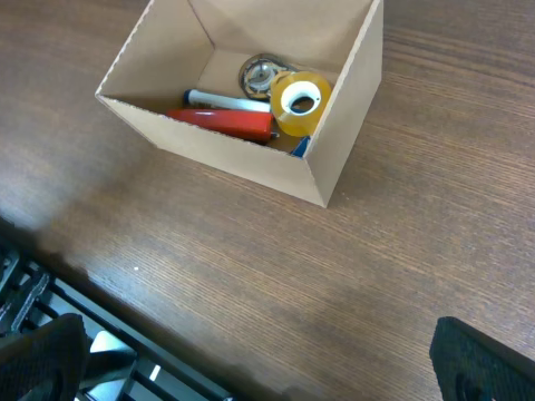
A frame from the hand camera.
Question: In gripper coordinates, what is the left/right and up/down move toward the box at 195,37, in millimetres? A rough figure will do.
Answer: 69 millimetres to the left; 69 millimetres up

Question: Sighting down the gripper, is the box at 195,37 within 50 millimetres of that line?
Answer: No

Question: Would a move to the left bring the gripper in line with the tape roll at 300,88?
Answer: No

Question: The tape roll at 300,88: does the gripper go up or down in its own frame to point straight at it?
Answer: Up

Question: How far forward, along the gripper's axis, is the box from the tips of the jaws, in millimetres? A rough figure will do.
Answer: 331 millimetres

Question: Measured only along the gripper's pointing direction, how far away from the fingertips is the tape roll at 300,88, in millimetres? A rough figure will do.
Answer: 260 millimetres

